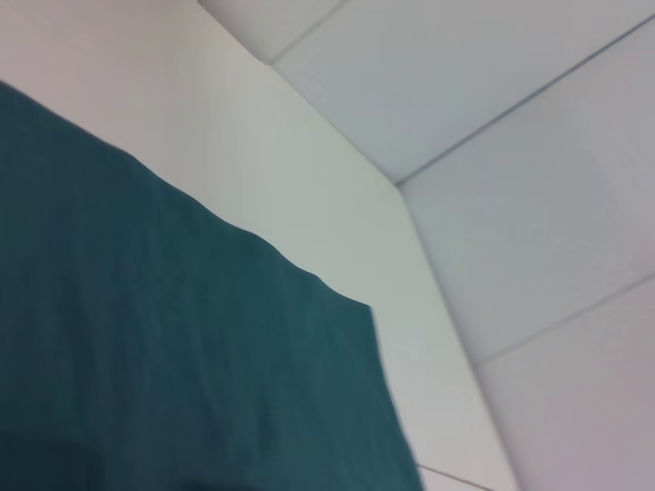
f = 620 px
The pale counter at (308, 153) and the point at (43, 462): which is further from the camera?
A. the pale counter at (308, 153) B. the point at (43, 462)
A
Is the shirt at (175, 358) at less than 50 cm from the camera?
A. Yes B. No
A
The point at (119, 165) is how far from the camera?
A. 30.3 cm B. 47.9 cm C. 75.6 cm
B
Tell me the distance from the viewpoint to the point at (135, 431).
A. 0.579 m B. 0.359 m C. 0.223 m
B
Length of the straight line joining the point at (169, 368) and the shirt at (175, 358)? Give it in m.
0.011 m
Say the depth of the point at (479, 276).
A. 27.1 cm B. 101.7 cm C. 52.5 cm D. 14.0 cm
B
